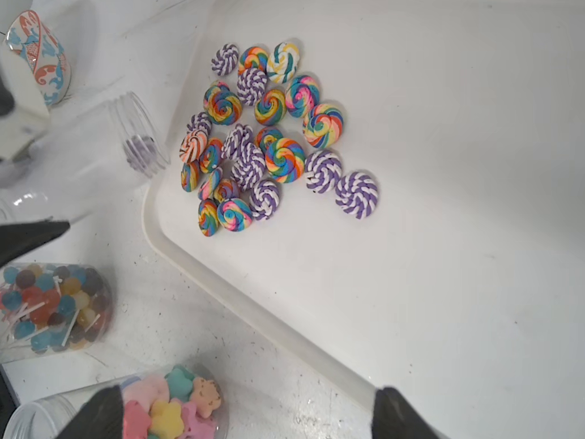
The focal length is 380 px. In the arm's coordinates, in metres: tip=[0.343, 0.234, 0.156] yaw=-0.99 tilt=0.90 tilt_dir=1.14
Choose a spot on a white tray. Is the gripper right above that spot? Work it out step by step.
White tray: pixel (541, 146)
Spot straight below the gripper: (390, 350)
Offset right in the image ≈ 0.079 m
Offset up in the image ≈ 0.091 m
Image right, in the arm's axes = (cos(yaw), sin(yaw)) = (cos(-0.99), sin(-0.99)) = (0.549, -0.836)
Image up, in the arm's axes = (-sin(yaw), cos(yaw)) = (0.836, 0.549)
Move = offset right * image right + offset up * image up = 0.079 * (0.549, -0.836) + 0.091 * (0.836, 0.549) = (0.119, -0.016) m
New position = tip + move = (0.343, 0.234) + (0.119, -0.016) = (0.462, 0.218) m
Length of the move = sqrt(0.119^2 + (-0.016)^2) = 0.120 m
Lined up (within 0.02 m)? 0.120 >= 0.02, so no
